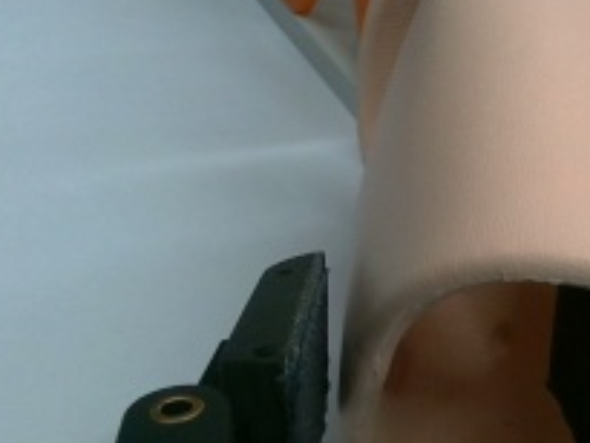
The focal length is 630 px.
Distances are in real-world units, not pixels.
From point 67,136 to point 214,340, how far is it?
10.0 cm

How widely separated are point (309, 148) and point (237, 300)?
83mm

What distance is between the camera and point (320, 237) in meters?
0.205

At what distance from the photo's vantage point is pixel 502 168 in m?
0.082

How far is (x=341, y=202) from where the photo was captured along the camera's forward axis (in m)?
0.220

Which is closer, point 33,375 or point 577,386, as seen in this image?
point 577,386

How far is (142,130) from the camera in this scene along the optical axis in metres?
0.237

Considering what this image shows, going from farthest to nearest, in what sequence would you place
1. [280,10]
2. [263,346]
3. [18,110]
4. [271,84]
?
1. [280,10]
2. [271,84]
3. [18,110]
4. [263,346]

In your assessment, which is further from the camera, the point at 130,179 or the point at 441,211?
the point at 130,179

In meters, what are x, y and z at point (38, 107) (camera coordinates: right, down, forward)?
(-0.089, -0.040, 0.237)

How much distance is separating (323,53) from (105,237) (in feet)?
0.448

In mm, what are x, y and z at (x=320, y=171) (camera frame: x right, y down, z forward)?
(10, -18, 232)

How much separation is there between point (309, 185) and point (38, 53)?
0.410 feet

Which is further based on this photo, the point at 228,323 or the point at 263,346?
the point at 228,323

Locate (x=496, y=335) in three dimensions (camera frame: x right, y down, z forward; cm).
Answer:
(4.4, 2.5, 12.9)

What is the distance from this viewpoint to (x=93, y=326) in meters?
0.168

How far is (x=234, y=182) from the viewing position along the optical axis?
8.69 inches

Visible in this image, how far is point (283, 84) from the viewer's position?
276 millimetres

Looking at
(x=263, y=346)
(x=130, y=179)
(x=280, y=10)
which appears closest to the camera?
(x=263, y=346)

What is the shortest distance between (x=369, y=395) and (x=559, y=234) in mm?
33

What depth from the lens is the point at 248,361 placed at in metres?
0.073

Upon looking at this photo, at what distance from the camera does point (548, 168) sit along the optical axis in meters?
0.080

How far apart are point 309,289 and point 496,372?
0.055 metres
